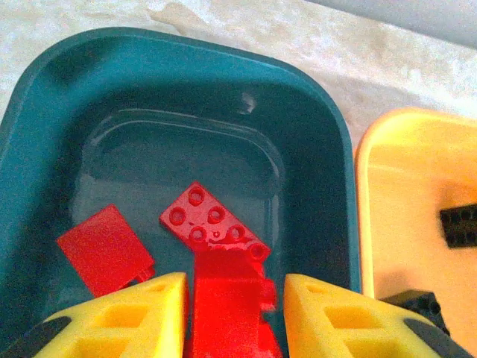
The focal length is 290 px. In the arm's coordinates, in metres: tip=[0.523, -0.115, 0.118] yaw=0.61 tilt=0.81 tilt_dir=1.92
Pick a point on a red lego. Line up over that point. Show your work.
Red lego: pixel (108, 256)
Spot straight below the gripper: (236, 288)
Gap right in the image ≈ -0.047 m
Gap up in the image ≈ 0.012 m
Image right, in the arm's axes = (cos(yaw), sin(yaw)) = (cos(0.61), sin(0.61)) = (0.820, 0.573)
Image up, in the arm's axes = (-sin(yaw), cos(yaw)) = (-0.573, 0.820)
Move = gap right · image right + gap up · image up = -0.047 · (0.820, 0.573) + 0.012 · (-0.573, 0.820) = (-0.045, -0.017) m
Goal = tip + move = (0.523, -0.115) + (-0.045, -0.017) = (0.478, -0.132) m
Length of the move = √((-0.045)² + (-0.017)²) = 0.048 m
Lined up to begin with (within 0.02 m)? 0.048 ≥ 0.02, so no
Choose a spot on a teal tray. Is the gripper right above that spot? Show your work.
Teal tray: pixel (123, 115)
Spot straight below the gripper: (236, 288)
Gap right in the image ≈ -0.053 m
Gap up in the image ≈ 0.104 m
Image right, in the arm's axes = (cos(yaw), sin(yaw)) = (cos(0.61), sin(0.61)) = (0.820, 0.573)
Image up, in the arm's axes = (-sin(yaw), cos(yaw)) = (-0.573, 0.820)
Move = gap right · image right + gap up · image up = -0.053 · (0.820, 0.573) + 0.104 · (-0.573, 0.820) = (-0.103, 0.055) m
Goal = tip + move = (0.523, -0.115) + (-0.103, 0.055) = (0.420, -0.060) m
Length of the move = √((-0.103)² + 0.055²) = 0.117 m
Lined up (within 0.02 m)? 0.117 ≥ 0.02, so no
